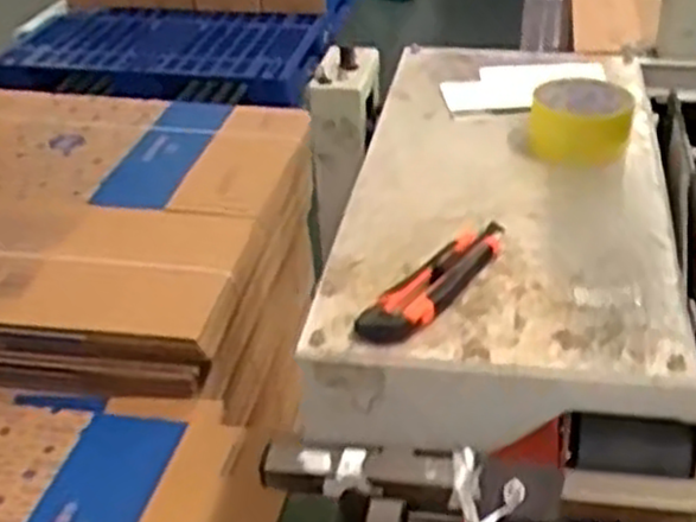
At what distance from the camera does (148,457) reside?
93.5cm

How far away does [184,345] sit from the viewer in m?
0.976

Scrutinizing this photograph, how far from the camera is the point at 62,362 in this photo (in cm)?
97.8

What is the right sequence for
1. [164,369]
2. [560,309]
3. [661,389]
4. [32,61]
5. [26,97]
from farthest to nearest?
[32,61] → [26,97] → [164,369] → [560,309] → [661,389]

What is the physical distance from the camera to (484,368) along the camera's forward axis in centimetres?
58.2

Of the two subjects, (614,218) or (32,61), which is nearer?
(614,218)

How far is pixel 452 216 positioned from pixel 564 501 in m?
0.270

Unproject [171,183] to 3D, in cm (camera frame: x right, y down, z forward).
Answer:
(-26.2, -11.6, 138.6)

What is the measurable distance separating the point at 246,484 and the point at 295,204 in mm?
612

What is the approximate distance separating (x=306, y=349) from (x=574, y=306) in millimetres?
193

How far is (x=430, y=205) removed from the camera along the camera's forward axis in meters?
0.752

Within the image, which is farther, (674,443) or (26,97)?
(26,97)

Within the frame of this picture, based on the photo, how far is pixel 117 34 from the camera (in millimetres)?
2771

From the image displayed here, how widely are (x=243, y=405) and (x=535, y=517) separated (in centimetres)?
87.1

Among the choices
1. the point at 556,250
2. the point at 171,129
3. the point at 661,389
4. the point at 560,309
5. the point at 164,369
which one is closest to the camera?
the point at 661,389

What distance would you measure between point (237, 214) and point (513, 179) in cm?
48.7

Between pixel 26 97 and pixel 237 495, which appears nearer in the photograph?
pixel 237 495

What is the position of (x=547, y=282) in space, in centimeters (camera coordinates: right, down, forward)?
(14.8, 1.6, 66.0)

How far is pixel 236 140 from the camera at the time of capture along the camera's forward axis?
54.45 inches

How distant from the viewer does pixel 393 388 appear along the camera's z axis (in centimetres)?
59.9

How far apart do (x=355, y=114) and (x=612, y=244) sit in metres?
0.314

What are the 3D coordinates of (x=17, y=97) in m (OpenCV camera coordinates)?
(-0.421, -0.208, 1.205)

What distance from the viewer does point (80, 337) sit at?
972mm
